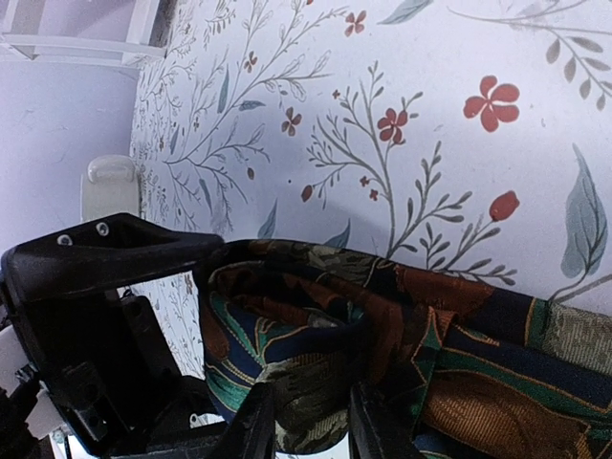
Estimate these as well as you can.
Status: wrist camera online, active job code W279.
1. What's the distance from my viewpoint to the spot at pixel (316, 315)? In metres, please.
In this image, the depth of the spot at pixel (316, 315) is roughly 0.096 m.
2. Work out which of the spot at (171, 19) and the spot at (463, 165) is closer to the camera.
Comparing the spot at (171, 19) with the spot at (463, 165), the nearer to the camera is the spot at (463, 165).
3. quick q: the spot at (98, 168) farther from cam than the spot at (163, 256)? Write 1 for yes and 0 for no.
1
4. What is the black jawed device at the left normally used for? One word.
Gripping
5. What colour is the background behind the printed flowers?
The background is pale white with a slight lavender tint.
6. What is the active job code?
It is W279.
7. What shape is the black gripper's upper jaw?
It is long and tapers to a narrow tip.
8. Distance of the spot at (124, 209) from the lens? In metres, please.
The spot at (124, 209) is at a depth of 0.397 m.
